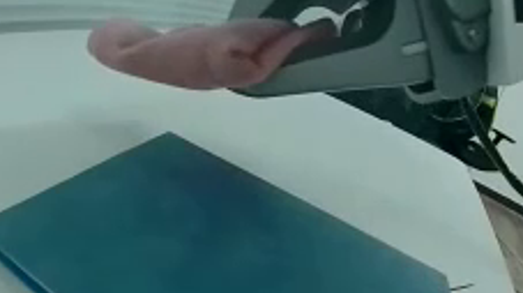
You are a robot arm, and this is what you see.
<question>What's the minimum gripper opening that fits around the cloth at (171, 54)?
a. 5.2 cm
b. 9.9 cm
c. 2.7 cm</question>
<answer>c</answer>
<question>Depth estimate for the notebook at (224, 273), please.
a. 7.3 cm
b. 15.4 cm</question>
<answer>b</answer>
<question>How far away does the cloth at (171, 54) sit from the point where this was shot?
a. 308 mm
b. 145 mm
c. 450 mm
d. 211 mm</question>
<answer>b</answer>
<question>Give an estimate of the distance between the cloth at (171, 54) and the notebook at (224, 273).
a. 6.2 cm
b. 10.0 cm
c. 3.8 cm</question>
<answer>b</answer>
